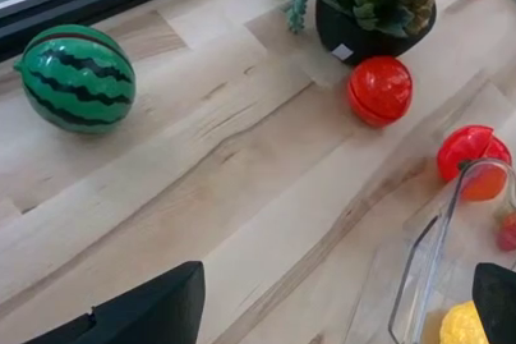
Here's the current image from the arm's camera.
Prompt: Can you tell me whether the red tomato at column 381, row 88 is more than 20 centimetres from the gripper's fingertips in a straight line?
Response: yes

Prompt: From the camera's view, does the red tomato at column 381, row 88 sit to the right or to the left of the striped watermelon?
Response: right

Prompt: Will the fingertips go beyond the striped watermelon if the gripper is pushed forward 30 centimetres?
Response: yes

